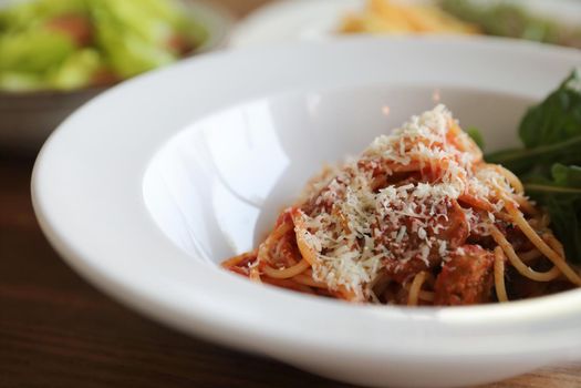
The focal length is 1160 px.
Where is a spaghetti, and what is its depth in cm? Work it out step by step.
Pixel: (415, 228)
Edges: (222, 265), (548, 222)
Size in the image = sqrt((548 - 222)^2 + (265 - 222)^2) = 329 px
True size ≈ 11.5 cm
Depth = focal length * true size / size in the image = 1160 * 11.5 / 329 = 40.5 cm
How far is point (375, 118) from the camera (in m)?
0.493
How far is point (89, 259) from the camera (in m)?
0.337
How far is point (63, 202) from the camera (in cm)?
36.7
